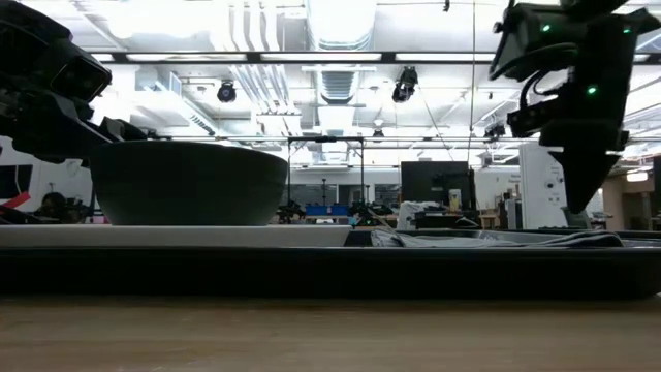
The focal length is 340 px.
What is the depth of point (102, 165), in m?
0.347
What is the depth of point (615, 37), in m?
0.343
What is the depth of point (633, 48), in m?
0.348
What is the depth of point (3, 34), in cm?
34.5
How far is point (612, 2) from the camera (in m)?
0.356
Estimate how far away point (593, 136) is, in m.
0.308
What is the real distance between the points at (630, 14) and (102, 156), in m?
0.546
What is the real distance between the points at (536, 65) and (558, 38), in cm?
3.0
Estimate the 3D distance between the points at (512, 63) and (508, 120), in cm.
7.6
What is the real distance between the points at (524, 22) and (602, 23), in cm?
8.3
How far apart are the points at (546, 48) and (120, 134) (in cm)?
47.0
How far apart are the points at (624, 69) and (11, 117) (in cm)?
59.2
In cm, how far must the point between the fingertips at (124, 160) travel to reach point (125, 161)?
1.4
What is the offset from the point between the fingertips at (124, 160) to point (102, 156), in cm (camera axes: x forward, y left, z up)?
-1.5, 1.1, 0.3
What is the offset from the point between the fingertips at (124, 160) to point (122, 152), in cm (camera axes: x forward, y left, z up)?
1.5, 1.1, 1.0
